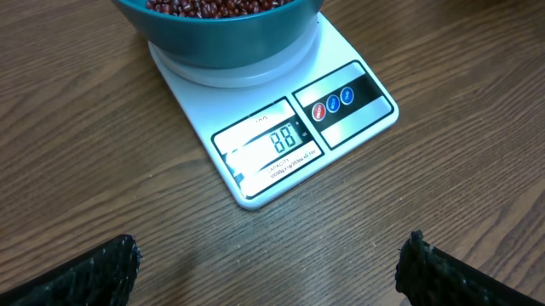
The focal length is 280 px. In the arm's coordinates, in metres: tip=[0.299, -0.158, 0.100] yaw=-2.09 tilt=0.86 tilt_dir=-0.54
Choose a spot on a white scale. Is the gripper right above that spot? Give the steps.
White scale: at (284, 111)
Going straight down, the gripper lands at: (267, 261)
Error right in the picture ≈ 0.012 m
Error up in the picture ≈ 0.108 m
Picture right, in the arm's axes = (cos(yaw), sin(yaw)) = (cos(-2.09), sin(-2.09)) = (-0.496, -0.868)
Picture up, in the arm's axes = (-sin(yaw), cos(yaw)) = (0.868, -0.496)
Move = error right × picture right + error up × picture up = 0.012 × (-0.496, -0.868) + 0.108 × (0.868, -0.496) = (0.088, -0.064) m
Target = tip + move = (0.299, -0.158) + (0.088, -0.064) = (0.387, -0.222) m
Length of the move = √(0.088² + (-0.064)²) = 0.109 m
Lined up (within 0.02 m)? 0.109 ≥ 0.02, so no
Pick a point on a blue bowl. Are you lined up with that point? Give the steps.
Blue bowl: at (230, 42)
Going straight down, the gripper lands at: (267, 261)
Error right in the picture ≈ -0.023 m
Error up in the picture ≈ 0.116 m
Picture right, in the arm's axes = (cos(yaw), sin(yaw)) = (cos(-2.09), sin(-2.09)) = (-0.496, -0.868)
Picture up, in the arm's axes = (-sin(yaw), cos(yaw)) = (0.868, -0.496)
Move = error right × picture right + error up × picture up = -0.023 × (-0.496, -0.868) + 0.116 × (0.868, -0.496) = (0.112, -0.038) m
Target = tip + move = (0.299, -0.158) + (0.112, -0.038) = (0.411, -0.196) m
Length of the move = √(0.112² + (-0.038)²) = 0.118 m
Lined up (within 0.02 m)? 0.118 ≥ 0.02, so no
